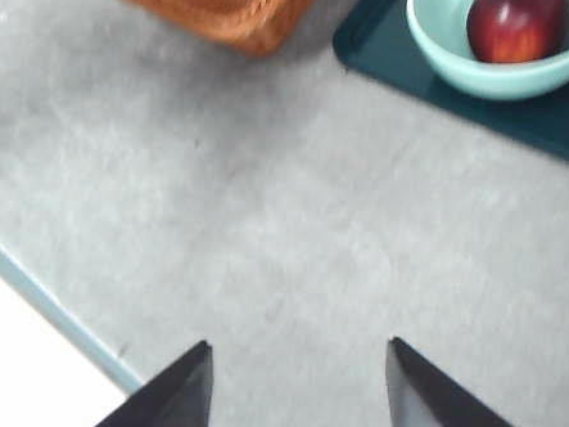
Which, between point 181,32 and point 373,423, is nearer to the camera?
point 373,423

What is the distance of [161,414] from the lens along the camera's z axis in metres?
0.090

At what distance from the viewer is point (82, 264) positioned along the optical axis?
0.420 meters

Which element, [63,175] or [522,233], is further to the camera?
[63,175]

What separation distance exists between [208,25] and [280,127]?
0.275ft

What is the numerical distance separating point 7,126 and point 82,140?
0.087 meters

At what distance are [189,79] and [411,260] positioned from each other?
9.32 inches

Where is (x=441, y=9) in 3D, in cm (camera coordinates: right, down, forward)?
(10.0, -13.0, 37.0)

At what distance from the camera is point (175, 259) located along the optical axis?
1.299 feet

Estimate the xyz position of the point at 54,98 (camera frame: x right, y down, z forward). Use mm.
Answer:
(-198, -99, 506)

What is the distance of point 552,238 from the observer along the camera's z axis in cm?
31.9

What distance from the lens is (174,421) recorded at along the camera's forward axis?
0.094m

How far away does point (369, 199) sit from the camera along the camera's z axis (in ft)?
1.203

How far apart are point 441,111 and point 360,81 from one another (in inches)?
2.52

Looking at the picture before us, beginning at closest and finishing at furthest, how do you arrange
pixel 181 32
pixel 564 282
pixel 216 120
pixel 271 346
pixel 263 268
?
pixel 564 282
pixel 271 346
pixel 263 268
pixel 216 120
pixel 181 32

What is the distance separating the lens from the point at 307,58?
1.421 feet

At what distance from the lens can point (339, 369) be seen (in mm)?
327

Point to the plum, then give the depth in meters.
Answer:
(518, 14), 0.324 meters
